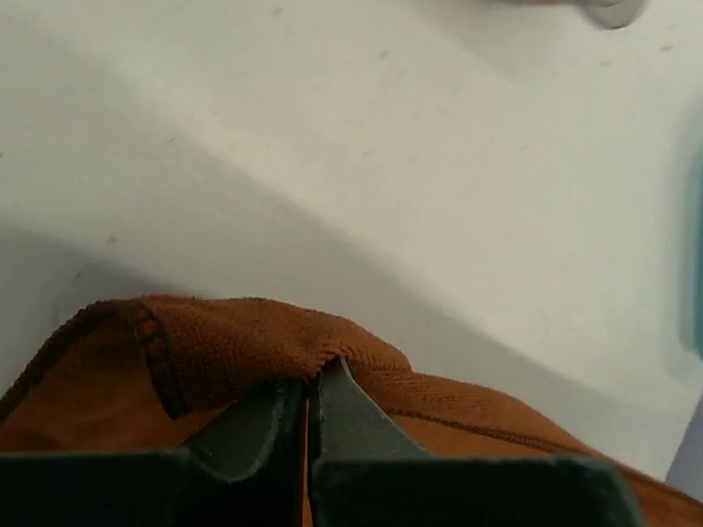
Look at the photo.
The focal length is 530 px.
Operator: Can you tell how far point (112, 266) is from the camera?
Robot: ~10.7 inches
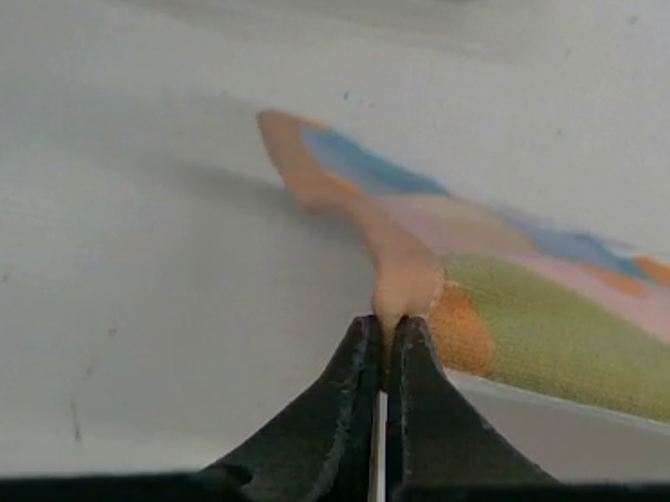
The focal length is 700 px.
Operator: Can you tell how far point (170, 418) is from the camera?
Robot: ~16.2 inches
